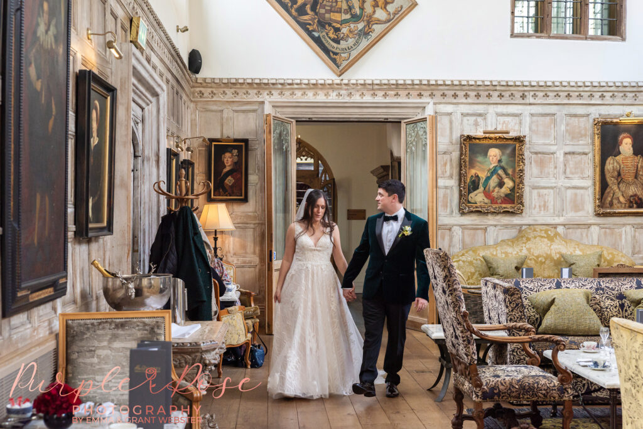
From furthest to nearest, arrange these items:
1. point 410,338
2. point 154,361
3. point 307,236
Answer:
point 410,338, point 307,236, point 154,361

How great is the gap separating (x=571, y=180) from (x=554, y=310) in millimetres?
4006

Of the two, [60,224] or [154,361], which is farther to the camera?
[60,224]

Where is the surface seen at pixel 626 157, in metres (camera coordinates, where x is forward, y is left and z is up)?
(8.46, -4.32, 0.82)

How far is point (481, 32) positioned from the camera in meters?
8.41

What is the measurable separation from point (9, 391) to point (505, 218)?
280 inches

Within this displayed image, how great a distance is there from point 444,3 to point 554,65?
1802mm

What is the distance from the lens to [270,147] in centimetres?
757

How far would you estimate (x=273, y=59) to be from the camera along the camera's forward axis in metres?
8.16

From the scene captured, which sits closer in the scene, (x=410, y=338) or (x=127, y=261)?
(x=127, y=261)

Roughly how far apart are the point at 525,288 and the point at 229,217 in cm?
383

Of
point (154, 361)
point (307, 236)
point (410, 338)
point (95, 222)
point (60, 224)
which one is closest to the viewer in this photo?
point (154, 361)

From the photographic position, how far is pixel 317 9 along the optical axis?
26.9ft

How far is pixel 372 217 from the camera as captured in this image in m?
5.09

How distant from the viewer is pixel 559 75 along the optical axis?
27.9ft

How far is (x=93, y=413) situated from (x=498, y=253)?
21.0ft

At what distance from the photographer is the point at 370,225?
503cm

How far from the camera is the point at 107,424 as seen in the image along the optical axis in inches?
93.8

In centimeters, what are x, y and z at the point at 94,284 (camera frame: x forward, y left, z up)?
(372, 142, -44)

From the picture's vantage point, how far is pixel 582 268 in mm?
7836

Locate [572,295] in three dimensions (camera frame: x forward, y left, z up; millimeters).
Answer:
(5070, -2133, -691)

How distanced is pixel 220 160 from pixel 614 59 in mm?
5796
